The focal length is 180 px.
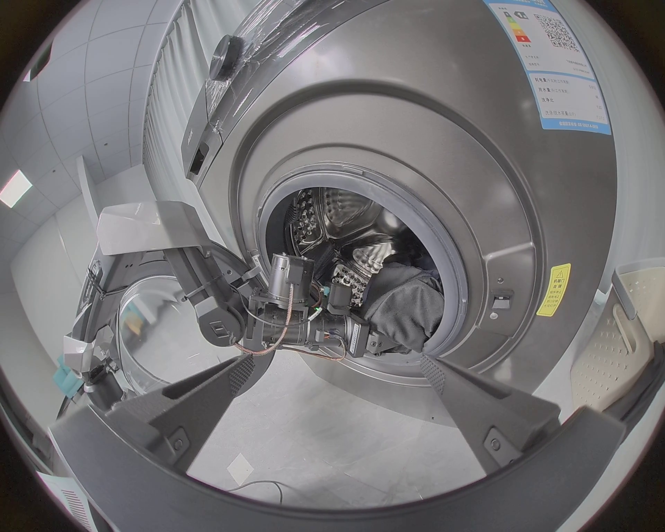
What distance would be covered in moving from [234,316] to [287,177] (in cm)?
17.0

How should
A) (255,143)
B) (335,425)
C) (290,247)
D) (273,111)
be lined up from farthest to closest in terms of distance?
(335,425), (290,247), (255,143), (273,111)

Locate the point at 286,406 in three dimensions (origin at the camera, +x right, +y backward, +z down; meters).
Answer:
(-0.169, -0.548, 0.522)

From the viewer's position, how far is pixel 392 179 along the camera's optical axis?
0.437ft

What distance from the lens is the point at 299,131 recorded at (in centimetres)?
14.8

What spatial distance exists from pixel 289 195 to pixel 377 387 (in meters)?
0.435

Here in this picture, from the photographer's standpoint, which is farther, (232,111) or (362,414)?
(362,414)

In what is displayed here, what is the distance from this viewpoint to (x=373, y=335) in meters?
0.236

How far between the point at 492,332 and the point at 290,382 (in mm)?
729

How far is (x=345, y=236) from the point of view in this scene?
22.63 inches

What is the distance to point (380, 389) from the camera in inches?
14.45

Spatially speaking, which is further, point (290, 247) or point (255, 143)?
point (290, 247)

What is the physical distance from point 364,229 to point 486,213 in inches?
16.56

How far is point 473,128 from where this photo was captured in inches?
3.01

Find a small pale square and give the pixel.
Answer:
(240, 469)

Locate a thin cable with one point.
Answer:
(266, 481)

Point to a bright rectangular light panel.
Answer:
(15, 189)

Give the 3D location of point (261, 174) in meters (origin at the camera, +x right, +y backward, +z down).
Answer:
(-0.094, -0.211, -0.120)

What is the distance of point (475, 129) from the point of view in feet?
0.249

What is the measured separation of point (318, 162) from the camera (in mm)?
161
